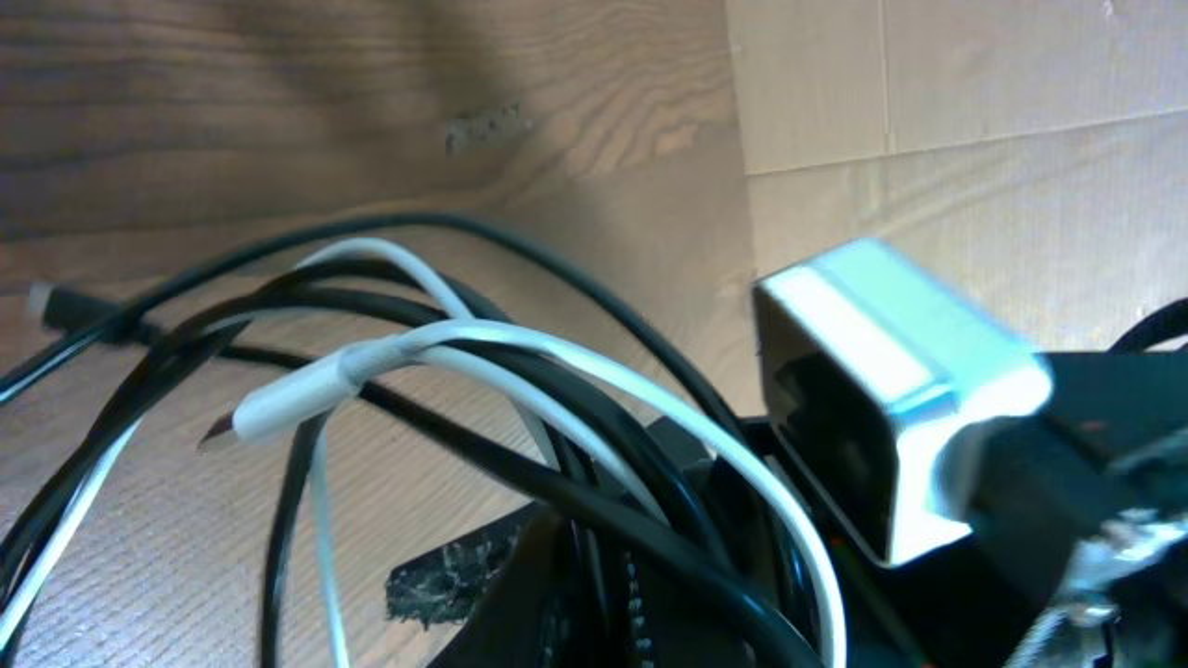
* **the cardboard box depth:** 64.6 cm
